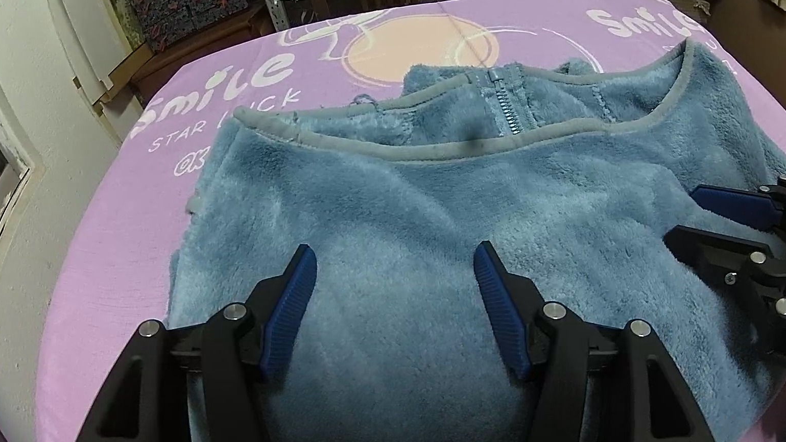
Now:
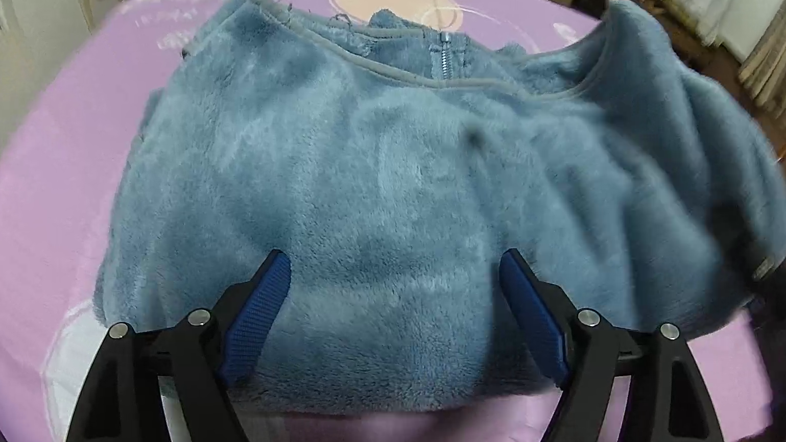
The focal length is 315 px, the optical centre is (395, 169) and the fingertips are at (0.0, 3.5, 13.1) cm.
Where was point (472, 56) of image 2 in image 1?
[534, 90]
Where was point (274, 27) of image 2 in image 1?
[282, 150]
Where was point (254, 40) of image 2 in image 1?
[266, 171]
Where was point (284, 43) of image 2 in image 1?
[302, 167]
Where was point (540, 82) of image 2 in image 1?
[616, 108]
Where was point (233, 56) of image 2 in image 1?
[249, 203]
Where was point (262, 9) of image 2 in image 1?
[261, 133]
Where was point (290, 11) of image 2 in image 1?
[296, 121]
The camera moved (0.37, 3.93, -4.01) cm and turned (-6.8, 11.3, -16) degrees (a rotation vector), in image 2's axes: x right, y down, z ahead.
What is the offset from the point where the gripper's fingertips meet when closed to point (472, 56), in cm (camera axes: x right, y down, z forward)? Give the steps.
In image 1: (534, 90)
Lens distortion: too large to triangulate
Estimated depth ≈ 19.7 cm
Right of the camera ≈ 5.2 cm
Down from the camera ≈ -7.6 cm
Offset = (right, down, depth) - fingertips = (5.2, -7.6, 19.7) - (0.0, 3.5, 13.1) = (5.2, -11.1, 6.6) cm
Between the fingers? no
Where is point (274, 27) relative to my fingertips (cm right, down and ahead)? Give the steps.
In image 1: (282, 150)
Lens distortion: too large to triangulate
Estimated depth ≈ 15.1 cm
Right of the camera ≈ -6.6 cm
Down from the camera ≈ -7.8 cm
Offset = (right, down, depth) - fingertips = (-6.6, -7.8, 15.1) - (0.0, 3.5, 13.1) = (-6.6, -11.3, 2.0) cm
Between the fingers? no
